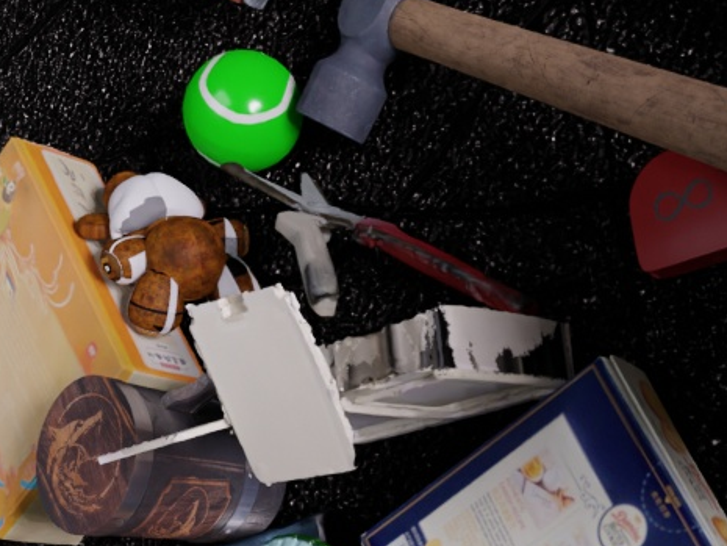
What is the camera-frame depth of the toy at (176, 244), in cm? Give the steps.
Edge pixels: (123, 172), (199, 302)
Real span across the view ≈ 8.4 cm
Span in pixels = √((199 − 123)² + (302 − 172)²) = 151 px
Focal length ≈ 1430 px
Depth = focal length × real span / span in pixels = 1430 × 8.4 / 151 = 79.5 cm
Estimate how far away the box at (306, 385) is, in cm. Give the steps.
Edge pixels: (100, 462), (568, 340)
Real span across the view ≈ 21.0 cm
Span in pixels = √((568 − 100)² + (462 − 340)²) = 484 px
Depth = focal length × real span / span in pixels = 1430 × 21.0 / 484 = 62.0 cm
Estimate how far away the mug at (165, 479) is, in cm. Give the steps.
Edge pixels: (37, 473), (285, 486)
Real span across the view ≈ 12.9 cm
Span in pixels = √((285 − 37)² + (486 − 473)²) = 248 px
Depth = focal length × real span / span in pixels = 1430 × 12.9 / 248 = 74.4 cm
